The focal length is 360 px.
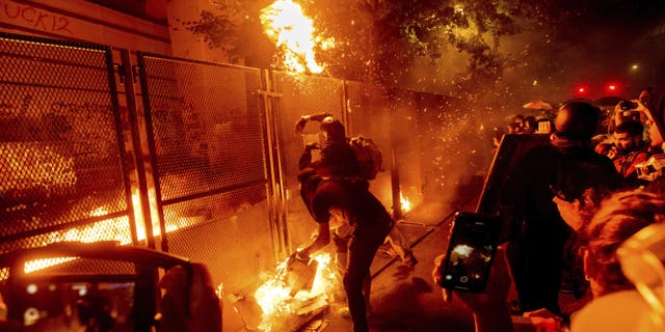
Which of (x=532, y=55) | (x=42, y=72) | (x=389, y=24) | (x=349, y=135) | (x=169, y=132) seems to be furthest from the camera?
(x=532, y=55)

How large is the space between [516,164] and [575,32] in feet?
93.9

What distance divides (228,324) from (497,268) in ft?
11.4

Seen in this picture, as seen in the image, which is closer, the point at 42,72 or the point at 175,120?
the point at 42,72

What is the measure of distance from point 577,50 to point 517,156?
4497 centimetres

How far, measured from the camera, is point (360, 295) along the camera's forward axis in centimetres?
400

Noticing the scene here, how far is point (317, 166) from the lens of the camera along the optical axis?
4340 mm

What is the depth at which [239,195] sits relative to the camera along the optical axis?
16.4ft

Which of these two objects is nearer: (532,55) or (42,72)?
(42,72)

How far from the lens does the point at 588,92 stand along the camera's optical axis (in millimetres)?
34750

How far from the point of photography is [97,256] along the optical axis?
1567 mm

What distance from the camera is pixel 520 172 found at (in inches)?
125

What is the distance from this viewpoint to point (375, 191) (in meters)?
8.06

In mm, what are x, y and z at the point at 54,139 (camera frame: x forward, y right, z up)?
(3113, -2384, 227)

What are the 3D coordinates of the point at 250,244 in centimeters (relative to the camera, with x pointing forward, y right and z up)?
(516, -116, -112)

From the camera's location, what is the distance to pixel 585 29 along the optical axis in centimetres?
3103

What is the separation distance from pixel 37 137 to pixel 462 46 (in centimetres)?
1412

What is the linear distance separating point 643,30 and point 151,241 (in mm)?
44595

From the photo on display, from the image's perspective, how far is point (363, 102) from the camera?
314 inches

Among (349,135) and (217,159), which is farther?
(349,135)

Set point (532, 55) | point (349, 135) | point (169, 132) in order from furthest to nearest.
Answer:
point (532, 55) → point (349, 135) → point (169, 132)

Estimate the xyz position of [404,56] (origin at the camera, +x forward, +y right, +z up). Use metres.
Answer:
(12.43, 2.47, 3.75)

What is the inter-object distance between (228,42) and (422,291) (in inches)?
356
